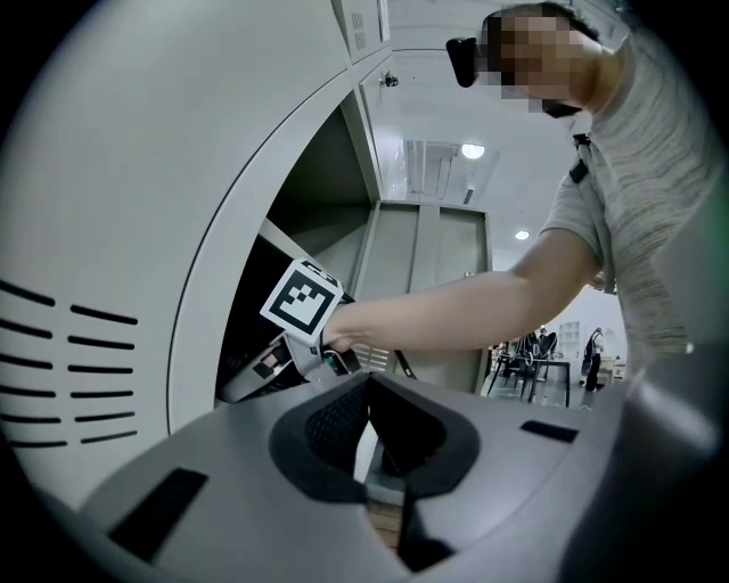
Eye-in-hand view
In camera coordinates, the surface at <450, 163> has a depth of 144 cm.
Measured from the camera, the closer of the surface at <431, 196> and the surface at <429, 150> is the surface at <429, 150>.
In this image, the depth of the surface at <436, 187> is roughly 180 cm.
